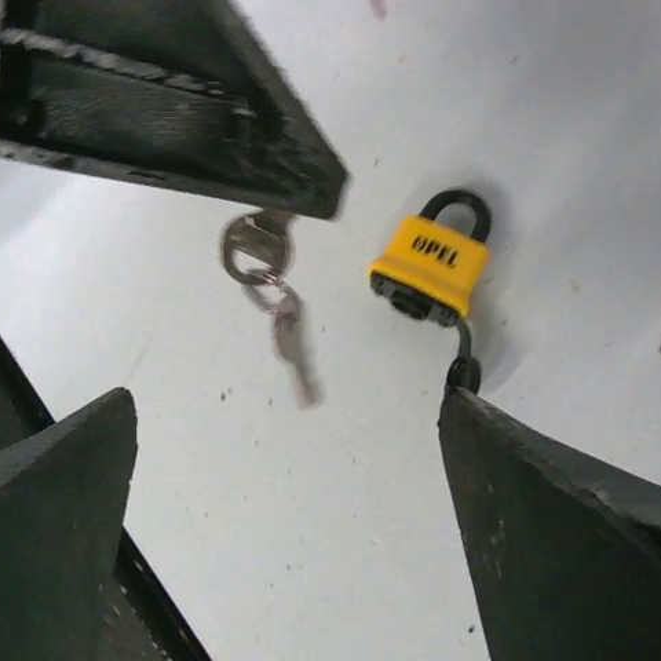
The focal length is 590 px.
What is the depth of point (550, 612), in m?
0.088
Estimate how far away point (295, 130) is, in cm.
13.6
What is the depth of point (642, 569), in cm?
6.5
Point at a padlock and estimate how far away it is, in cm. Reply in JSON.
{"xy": [424, 271], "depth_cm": 26.5}
